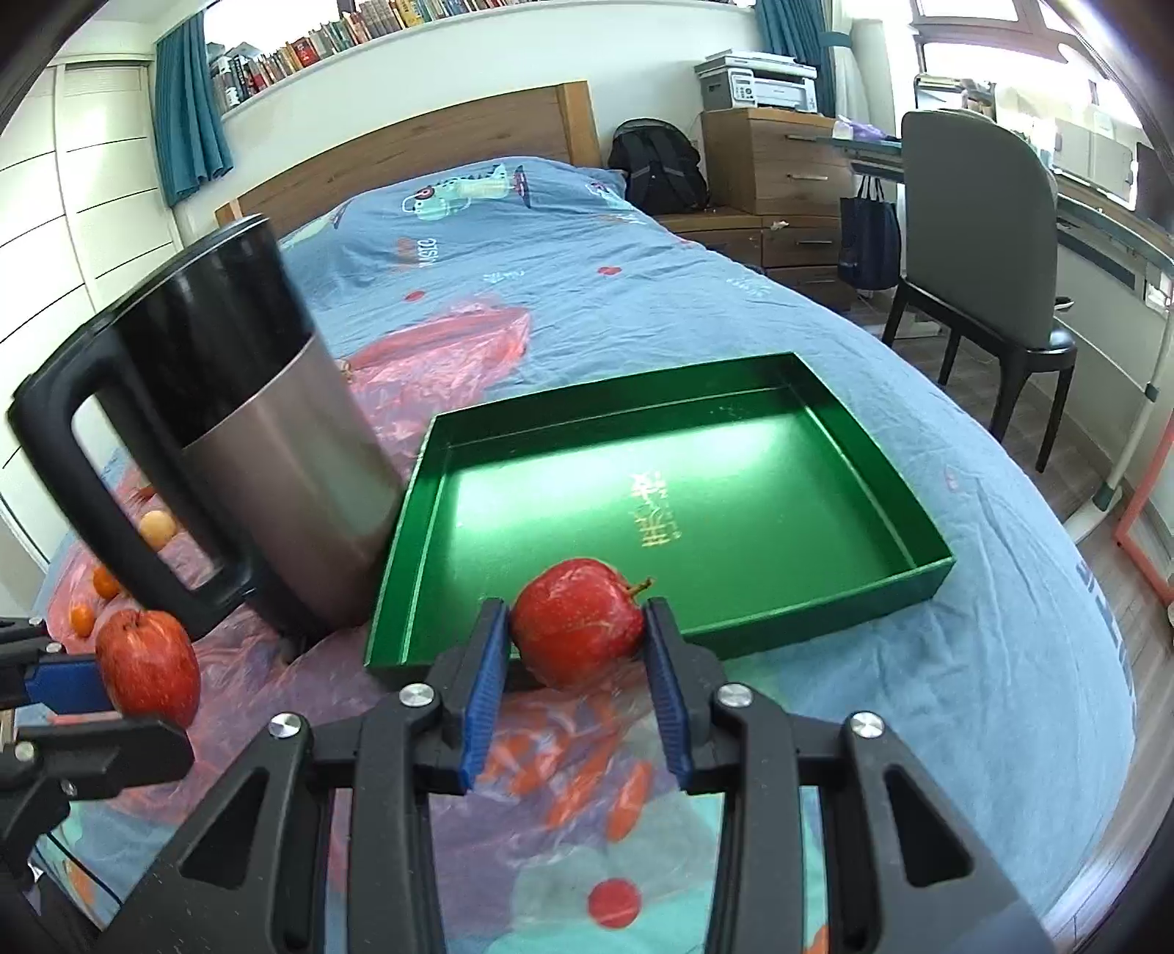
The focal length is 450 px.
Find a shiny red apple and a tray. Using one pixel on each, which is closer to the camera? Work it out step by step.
Shiny red apple: pixel (577, 621), depth ≈ 10.4 cm
Tray: pixel (727, 481), depth ≈ 27.5 cm
Compare the depths: 10.4 < 27.5
Answer: shiny red apple
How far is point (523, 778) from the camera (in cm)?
15.9
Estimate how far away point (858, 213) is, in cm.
105.5
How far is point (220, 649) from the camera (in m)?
0.236
